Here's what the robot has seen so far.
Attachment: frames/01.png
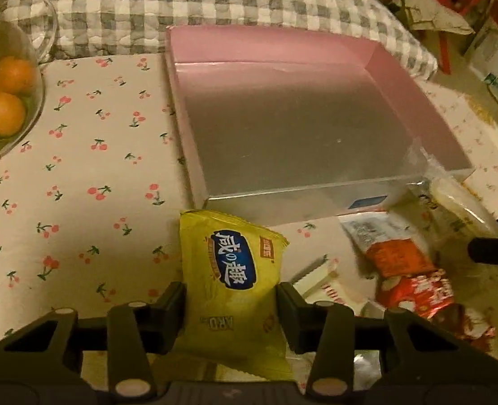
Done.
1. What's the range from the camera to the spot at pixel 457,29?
95.5 cm
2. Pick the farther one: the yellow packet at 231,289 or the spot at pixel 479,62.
the spot at pixel 479,62
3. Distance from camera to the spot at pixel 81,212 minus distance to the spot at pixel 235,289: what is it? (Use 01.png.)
6.5 cm
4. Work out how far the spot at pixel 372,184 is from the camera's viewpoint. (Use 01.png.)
22.2 cm
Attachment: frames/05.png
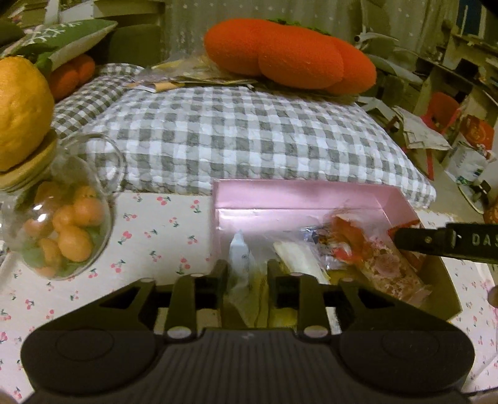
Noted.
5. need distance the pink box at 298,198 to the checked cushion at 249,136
9.9 cm
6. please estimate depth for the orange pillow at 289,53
28.8 cm
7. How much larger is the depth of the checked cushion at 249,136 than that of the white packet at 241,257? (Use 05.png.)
12.5 cm
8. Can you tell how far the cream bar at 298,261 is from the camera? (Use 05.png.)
18.3 cm
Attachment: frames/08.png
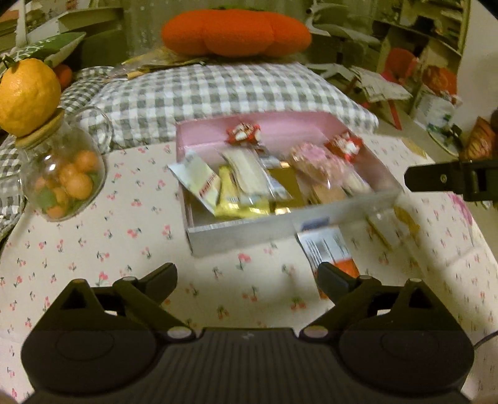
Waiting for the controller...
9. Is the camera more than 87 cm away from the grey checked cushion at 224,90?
no
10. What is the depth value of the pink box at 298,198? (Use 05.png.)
27.8 cm
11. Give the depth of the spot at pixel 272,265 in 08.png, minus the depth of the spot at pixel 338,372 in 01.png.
15.6 cm
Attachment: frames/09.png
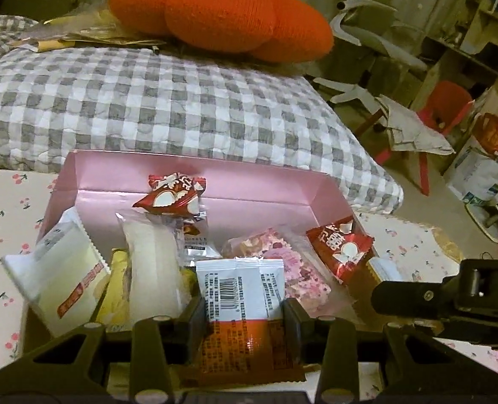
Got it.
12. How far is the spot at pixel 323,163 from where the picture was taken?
35.1 cm
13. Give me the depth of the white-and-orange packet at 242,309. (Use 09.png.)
14.8 cm
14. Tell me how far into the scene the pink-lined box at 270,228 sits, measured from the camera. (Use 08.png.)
21.7 cm
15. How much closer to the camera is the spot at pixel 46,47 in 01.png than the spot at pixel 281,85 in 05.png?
11.8 cm
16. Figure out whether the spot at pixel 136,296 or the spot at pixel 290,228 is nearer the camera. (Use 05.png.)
the spot at pixel 136,296
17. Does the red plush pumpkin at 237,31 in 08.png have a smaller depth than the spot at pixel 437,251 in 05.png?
no
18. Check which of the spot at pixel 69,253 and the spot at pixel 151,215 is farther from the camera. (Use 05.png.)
the spot at pixel 151,215
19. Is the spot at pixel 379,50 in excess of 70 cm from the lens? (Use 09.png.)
yes
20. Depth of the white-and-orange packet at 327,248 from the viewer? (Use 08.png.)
22.4 cm
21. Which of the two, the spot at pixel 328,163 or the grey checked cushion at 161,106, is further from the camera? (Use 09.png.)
the spot at pixel 328,163
